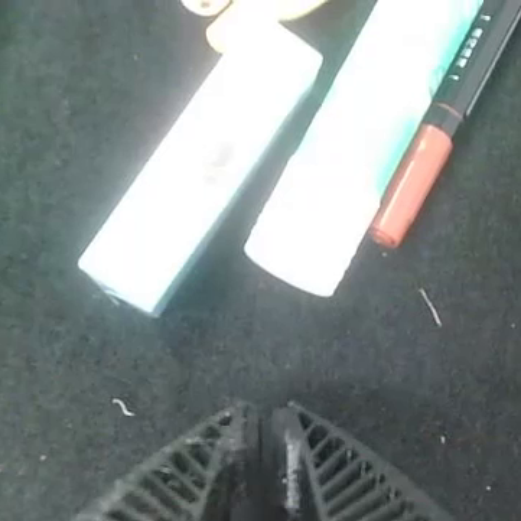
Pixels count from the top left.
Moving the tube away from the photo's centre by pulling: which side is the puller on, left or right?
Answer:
right
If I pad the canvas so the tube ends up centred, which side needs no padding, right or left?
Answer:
left
